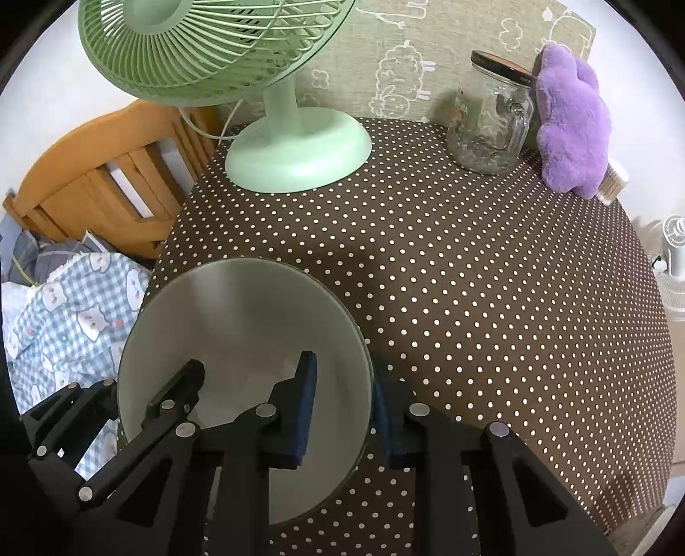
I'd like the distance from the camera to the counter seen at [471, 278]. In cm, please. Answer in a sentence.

Seen from the camera, the counter seen at [471, 278] lies at a depth of 19.3 cm.

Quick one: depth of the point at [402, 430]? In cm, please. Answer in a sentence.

Looking through the camera, the point at [402, 430] is about 7.2 cm away.

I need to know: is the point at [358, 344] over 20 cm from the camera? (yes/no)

No

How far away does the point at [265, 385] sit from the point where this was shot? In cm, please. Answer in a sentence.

The point at [265, 385] is at a depth of 15.0 cm.

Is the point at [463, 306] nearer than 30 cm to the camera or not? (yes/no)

Yes

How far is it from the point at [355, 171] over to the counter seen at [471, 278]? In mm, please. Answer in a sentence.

The distance of the point at [355, 171] from the counter seen at [471, 278] is about 157 mm.

